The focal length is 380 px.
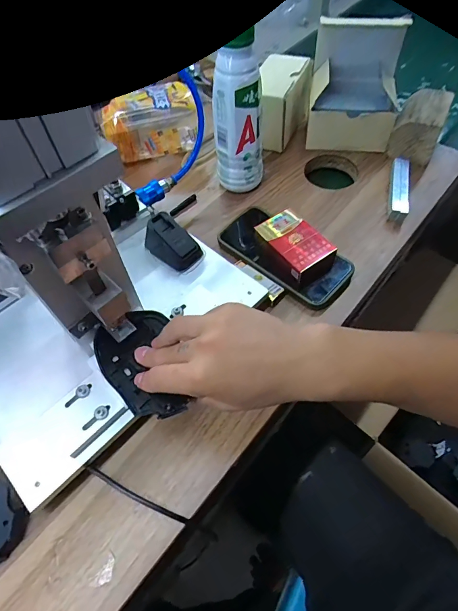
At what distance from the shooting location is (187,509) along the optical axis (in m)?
0.330

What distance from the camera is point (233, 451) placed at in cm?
35.3

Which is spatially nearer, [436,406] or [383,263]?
[436,406]

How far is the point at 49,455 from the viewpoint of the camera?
1.093 feet

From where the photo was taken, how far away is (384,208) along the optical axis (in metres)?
0.507

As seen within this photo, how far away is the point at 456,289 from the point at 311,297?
668mm

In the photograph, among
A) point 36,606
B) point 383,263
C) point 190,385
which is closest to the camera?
point 190,385

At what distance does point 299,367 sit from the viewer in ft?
0.900

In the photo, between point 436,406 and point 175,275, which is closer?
point 436,406

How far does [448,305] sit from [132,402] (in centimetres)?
90.8

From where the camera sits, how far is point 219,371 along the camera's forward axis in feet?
0.869

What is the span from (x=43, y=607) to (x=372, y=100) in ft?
2.169

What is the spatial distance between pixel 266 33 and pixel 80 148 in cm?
84.1

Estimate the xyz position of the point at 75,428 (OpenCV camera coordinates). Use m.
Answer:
(-0.139, 0.111, 0.342)

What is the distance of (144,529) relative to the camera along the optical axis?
32.2 centimetres

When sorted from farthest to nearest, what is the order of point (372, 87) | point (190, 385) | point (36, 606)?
point (372, 87) → point (36, 606) → point (190, 385)

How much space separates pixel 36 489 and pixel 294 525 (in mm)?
377

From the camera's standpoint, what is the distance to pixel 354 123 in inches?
21.32

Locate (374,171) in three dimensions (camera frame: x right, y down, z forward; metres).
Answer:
(0.214, -0.197, 0.554)

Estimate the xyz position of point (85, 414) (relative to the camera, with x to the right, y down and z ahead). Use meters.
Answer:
(-0.132, 0.100, 0.347)

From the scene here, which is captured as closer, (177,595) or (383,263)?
(383,263)

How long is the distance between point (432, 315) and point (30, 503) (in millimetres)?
1007

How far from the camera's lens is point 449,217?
1057mm
